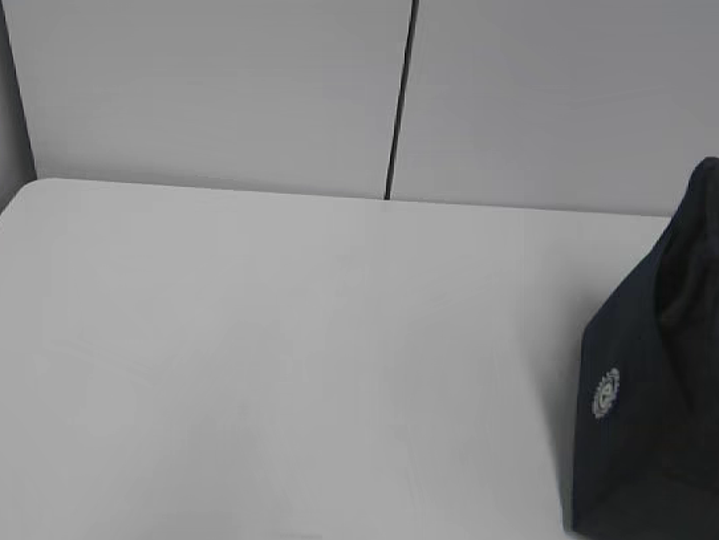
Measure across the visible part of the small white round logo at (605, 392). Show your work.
Physical span ≈ 3.0 cm
Edge pixels: (597, 418), (614, 368)
Span in the image = √((614 - 597)² + (418 - 368)²) = 53 px
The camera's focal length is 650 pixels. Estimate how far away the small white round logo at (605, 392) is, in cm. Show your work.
Distance = focal length × physical span / span in the image = 650 × 3.0 / 53 = 36.8 cm
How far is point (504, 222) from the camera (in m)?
0.575
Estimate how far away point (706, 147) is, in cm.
60.1
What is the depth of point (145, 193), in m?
0.573
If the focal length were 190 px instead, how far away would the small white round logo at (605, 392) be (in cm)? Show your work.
Distance = focal length × physical span / span in the image = 190 × 3.0 / 53 = 10.8 cm
